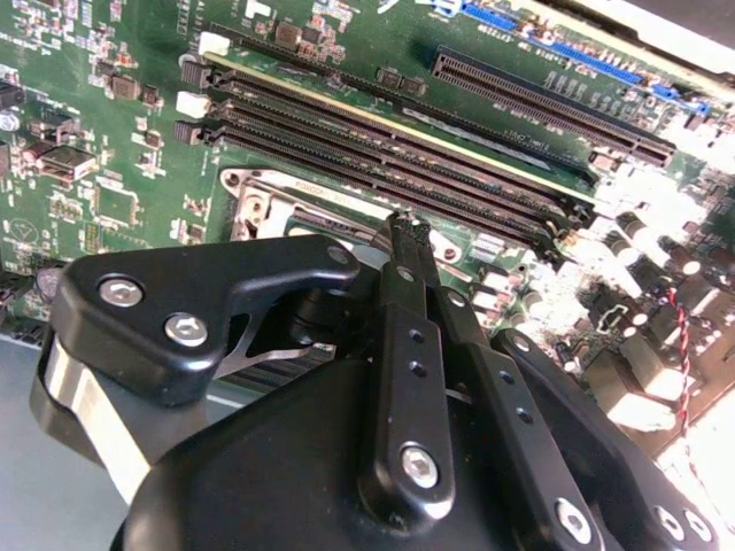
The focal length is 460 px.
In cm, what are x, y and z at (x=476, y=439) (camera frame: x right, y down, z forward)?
(2.0, 3.0, 8.3)

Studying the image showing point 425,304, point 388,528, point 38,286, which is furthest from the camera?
point 38,286

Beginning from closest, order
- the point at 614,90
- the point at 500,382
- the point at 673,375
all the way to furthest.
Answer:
the point at 500,382
the point at 614,90
the point at 673,375

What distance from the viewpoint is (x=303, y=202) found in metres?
0.179

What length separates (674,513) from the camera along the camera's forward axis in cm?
8.1

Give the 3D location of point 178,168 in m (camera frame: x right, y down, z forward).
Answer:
(-0.075, -0.042, 0.180)

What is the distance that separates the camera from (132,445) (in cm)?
6.4

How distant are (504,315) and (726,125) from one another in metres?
0.108

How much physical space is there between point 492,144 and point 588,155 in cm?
4.3

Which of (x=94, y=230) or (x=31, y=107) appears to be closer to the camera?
(x=31, y=107)

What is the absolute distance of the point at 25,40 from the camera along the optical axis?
0.519 ft

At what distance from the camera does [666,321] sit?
7.67 inches

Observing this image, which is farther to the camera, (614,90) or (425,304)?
(614,90)

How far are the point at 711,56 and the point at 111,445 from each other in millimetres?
127

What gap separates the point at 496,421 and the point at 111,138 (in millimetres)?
173

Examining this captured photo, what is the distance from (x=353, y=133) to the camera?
0.549 ft

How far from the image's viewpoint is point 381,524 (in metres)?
0.060

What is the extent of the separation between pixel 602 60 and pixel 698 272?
101 millimetres

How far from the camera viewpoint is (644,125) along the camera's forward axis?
0.529ft

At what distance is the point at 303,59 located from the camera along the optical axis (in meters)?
0.154

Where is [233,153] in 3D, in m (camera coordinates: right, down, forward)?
(-0.051, -0.046, 0.175)

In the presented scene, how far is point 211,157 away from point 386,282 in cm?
10.2

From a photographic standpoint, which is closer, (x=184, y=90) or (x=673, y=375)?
(x=184, y=90)
